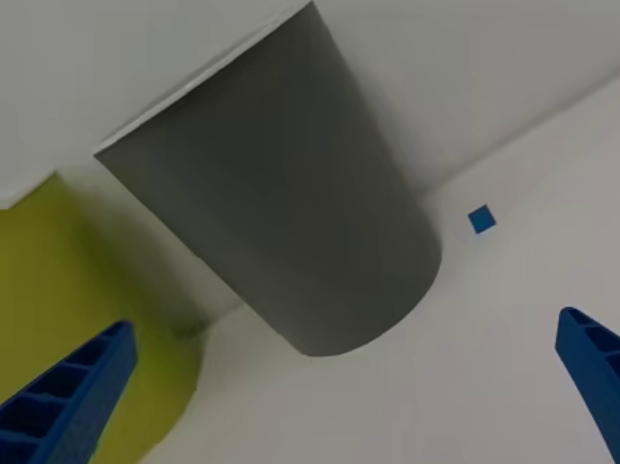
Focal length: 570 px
Q: Please check if the gray bin @ (283, 172)'s width goes beyond 0.084 meters. (yes/no)
A: Yes
